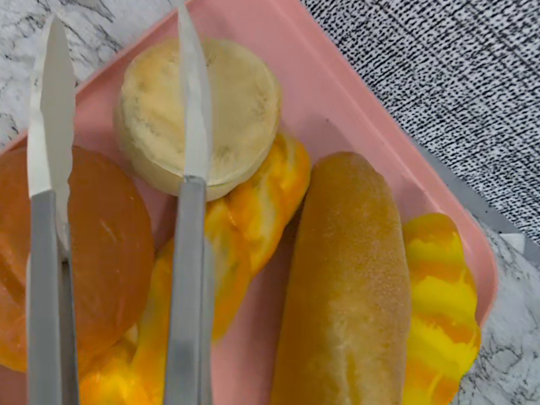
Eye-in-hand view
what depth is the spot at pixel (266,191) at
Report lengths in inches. Roughly 9.5 in.
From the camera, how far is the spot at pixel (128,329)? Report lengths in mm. It's roughly 184 mm from the lens.
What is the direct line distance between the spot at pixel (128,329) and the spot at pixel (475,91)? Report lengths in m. 0.285 m or so.
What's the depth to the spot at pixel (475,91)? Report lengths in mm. 360 mm from the camera.
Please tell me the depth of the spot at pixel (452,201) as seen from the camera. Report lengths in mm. The camera is 352 mm from the spot at pixel (452,201).
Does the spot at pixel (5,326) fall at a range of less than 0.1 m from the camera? No.
